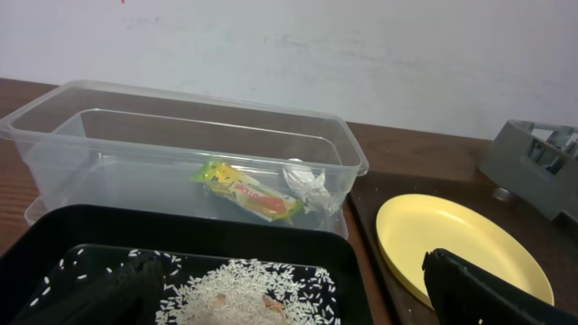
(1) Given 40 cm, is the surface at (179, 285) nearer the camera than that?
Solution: yes
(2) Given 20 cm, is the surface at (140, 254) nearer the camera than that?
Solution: no
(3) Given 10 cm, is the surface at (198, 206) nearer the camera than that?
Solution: no
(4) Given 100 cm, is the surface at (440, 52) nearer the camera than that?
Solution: yes
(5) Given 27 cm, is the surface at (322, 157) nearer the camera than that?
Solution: no
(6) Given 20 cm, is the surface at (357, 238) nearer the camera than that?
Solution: no
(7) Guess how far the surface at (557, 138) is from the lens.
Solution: 55.4 cm.
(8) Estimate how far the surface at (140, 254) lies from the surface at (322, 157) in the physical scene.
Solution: They're about 23.5 cm apart.
